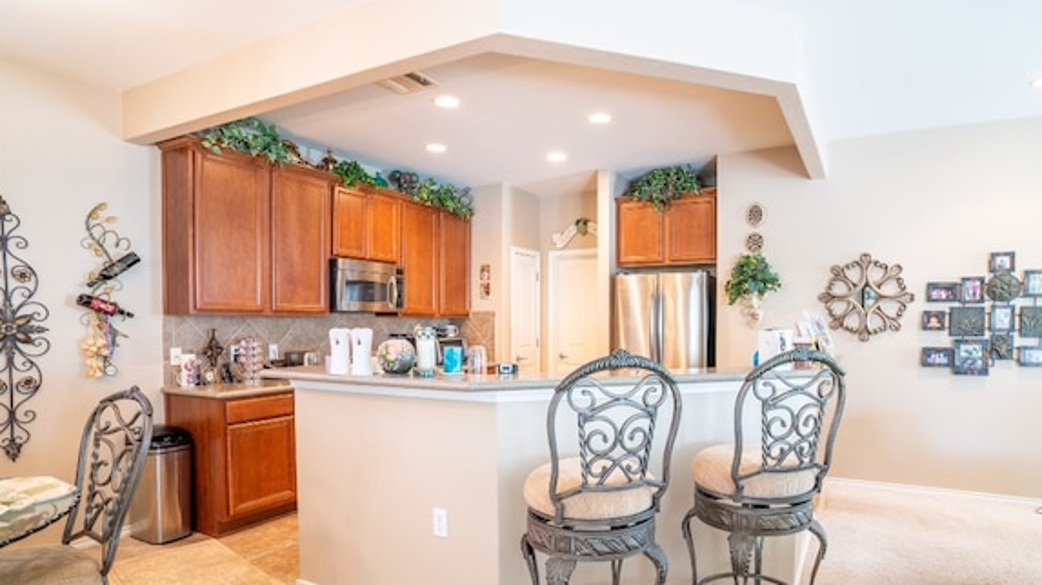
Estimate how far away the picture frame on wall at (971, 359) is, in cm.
407.0
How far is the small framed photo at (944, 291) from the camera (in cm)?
412.5
